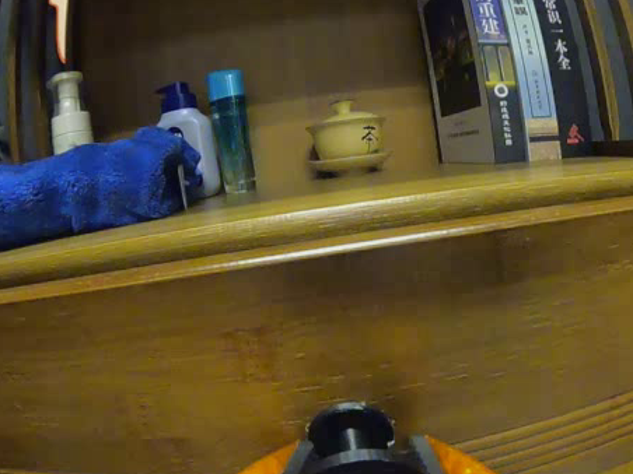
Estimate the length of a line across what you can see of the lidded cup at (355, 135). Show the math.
Real size ≈ 7.7 cm
Endpoints: (312, 140), (384, 133)
Size in the image = √((384 - 312)² + (140 - 133)²) = 72 px
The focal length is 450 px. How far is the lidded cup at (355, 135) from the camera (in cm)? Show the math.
Depth = focal length × real size / size in the image = 450 × 7.7 / 72 = 48.1 cm
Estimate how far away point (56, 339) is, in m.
0.139
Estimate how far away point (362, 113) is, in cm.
46.2
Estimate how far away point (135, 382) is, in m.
0.145
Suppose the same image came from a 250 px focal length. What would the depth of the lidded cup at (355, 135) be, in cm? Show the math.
Depth = focal length × real size / size in the image = 250 × 7.7 / 72 = 26.7 cm
